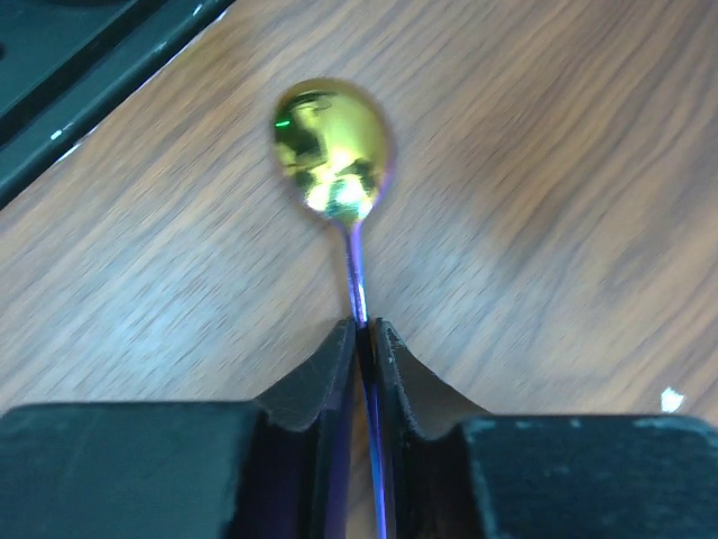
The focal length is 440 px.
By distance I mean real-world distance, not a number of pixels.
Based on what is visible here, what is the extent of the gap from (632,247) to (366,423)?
0.119 meters

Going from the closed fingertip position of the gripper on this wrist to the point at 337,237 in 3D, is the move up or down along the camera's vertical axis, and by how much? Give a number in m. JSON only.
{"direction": "up", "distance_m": 0.031}

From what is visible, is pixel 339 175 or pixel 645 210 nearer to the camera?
pixel 339 175

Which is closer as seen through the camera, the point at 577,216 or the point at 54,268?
the point at 54,268

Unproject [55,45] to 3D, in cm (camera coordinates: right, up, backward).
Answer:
(-9.9, 7.3, -13.8)

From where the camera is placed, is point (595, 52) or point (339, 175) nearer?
point (339, 175)

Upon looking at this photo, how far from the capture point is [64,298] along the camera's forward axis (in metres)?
0.143

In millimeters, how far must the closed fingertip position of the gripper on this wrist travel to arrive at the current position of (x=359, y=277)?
18

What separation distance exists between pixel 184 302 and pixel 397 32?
4.77 inches

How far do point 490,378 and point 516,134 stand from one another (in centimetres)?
9.0

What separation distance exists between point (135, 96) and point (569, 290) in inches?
6.57

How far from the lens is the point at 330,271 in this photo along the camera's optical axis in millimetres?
153

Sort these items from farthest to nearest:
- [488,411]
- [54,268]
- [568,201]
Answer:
[568,201], [54,268], [488,411]

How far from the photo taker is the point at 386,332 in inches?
5.29

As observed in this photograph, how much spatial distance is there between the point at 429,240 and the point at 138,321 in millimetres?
102

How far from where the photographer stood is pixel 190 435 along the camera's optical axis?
3.8 cm

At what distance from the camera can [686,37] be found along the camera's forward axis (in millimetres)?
172

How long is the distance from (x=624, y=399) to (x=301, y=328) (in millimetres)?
122

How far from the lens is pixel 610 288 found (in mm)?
164

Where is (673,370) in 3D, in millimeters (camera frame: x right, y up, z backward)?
(116, -35, -166)

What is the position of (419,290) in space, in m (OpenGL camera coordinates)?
(0.018, -0.005, -0.156)

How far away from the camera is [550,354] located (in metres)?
0.160

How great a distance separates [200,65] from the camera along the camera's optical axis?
15.0 centimetres

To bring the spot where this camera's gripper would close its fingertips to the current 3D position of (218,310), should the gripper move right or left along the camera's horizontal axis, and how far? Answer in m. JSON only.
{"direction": "left", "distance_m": 0.049}

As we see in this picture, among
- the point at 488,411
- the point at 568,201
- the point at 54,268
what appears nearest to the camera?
the point at 488,411

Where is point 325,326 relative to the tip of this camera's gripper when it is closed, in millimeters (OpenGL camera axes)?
(-13, 1, -3)

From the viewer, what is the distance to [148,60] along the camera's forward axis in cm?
14.7
